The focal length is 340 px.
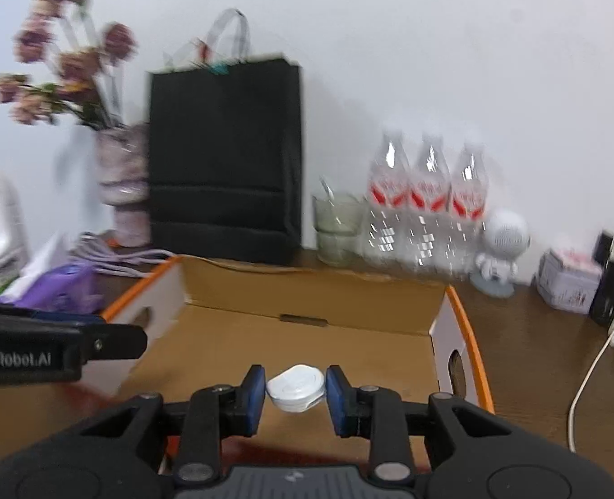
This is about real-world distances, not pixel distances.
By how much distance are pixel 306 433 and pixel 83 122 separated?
2.095 ft

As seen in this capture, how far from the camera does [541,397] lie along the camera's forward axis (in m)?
0.277

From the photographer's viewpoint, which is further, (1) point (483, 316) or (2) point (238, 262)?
(1) point (483, 316)

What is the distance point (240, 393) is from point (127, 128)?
577mm

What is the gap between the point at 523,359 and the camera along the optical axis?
337 millimetres

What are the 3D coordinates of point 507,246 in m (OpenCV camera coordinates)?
(0.309, -0.014, 0.454)

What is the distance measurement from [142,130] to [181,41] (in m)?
0.198

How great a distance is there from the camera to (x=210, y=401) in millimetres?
82

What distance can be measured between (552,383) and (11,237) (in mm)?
793

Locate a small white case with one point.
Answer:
(296, 386)

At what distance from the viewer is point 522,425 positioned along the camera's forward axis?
0.246 m

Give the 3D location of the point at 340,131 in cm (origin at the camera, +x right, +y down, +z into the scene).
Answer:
(5.7, -19.8, 53.8)

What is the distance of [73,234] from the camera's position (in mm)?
806

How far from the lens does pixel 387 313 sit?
1.222 ft

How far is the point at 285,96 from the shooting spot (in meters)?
0.432

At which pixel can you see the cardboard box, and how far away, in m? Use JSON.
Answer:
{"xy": [317, 284], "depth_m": 0.376}

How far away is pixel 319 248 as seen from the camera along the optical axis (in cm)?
56.7

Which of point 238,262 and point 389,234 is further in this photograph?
point 389,234
